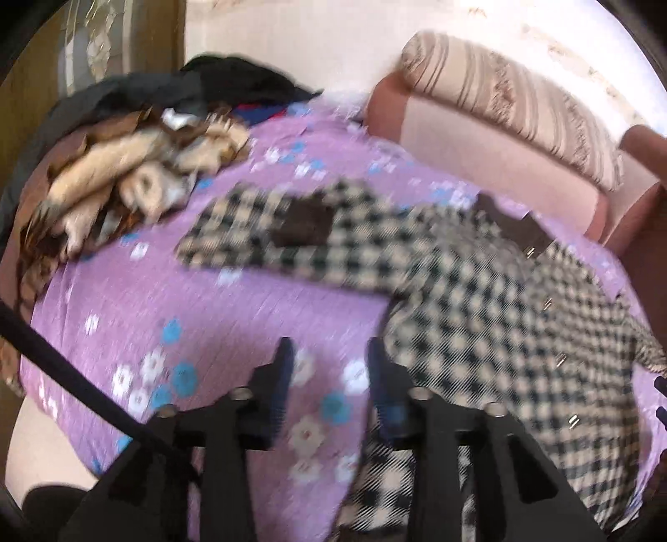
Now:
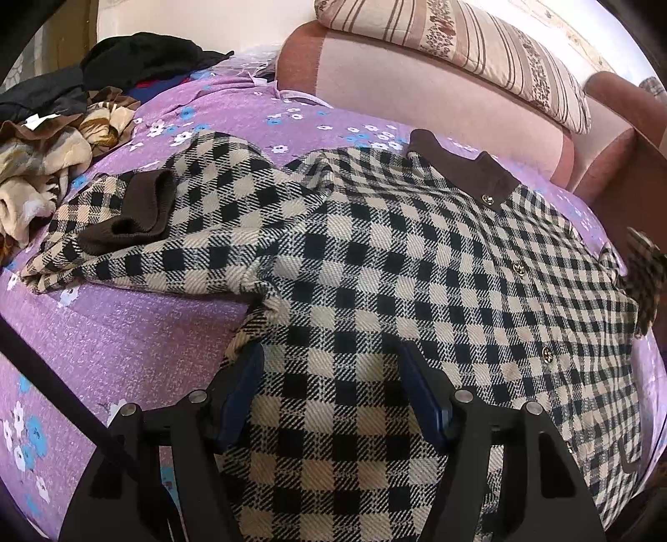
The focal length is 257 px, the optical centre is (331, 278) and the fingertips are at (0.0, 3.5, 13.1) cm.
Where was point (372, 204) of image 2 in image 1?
[461, 248]
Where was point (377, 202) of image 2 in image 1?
[463, 247]
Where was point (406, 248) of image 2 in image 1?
[478, 280]
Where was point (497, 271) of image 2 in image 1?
[530, 302]
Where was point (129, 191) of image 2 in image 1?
[295, 209]
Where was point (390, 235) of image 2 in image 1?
[470, 271]
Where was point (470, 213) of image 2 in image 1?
[518, 259]
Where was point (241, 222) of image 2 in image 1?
[390, 249]
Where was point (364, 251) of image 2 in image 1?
[455, 280]
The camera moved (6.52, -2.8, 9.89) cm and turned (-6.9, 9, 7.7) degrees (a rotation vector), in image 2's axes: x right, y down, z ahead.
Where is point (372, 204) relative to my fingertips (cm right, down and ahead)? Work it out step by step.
In image 1: (461, 248)
Lens distortion: too large to triangulate
Depth: about 16.2 cm
Right of the camera: about 2.7 cm
Down from the camera: about -4.9 cm
Offset = (right, down, depth) - fingertips = (2.7, -4.9, 16.2) - (0.0, 3.5, 13.1) = (2.7, -8.4, 3.1) cm
Between the fingers? no
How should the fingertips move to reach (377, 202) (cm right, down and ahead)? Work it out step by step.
In image 1: (463, 247)
Lens distortion: too large to triangulate
Depth: about 16.5 cm
Right of the camera: about 3.1 cm
Down from the camera: about -5.1 cm
Offset = (right, down, depth) - fingertips = (3.1, -5.1, 16.5) - (0.0, 3.5, 13.1) = (3.1, -8.6, 3.4) cm
Between the fingers? no
